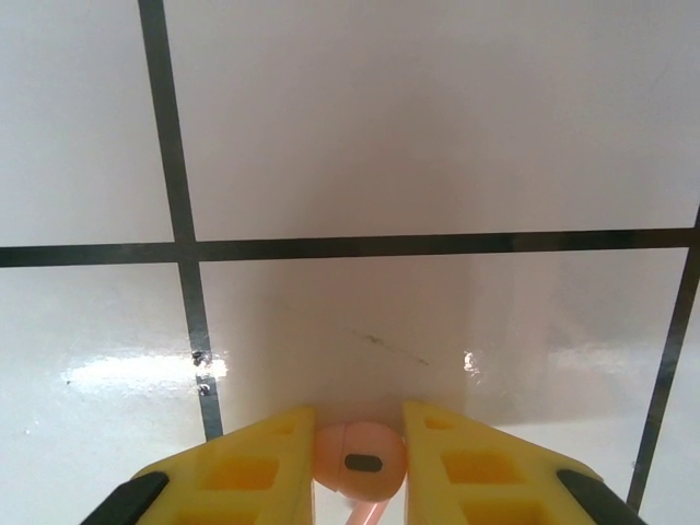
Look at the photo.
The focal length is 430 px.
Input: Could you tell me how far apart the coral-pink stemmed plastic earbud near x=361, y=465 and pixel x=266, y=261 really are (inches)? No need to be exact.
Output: 2 inches or so.
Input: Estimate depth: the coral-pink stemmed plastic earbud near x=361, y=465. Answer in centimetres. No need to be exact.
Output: I'd estimate 9 centimetres.
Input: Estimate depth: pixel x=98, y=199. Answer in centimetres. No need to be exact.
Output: Pixel x=98, y=199 sits about 8 centimetres away.
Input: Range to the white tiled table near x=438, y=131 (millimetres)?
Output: It's roughly 76 millimetres from the lens.
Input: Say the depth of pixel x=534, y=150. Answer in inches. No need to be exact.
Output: Around 3 inches.
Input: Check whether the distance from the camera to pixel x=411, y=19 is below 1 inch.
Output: No.
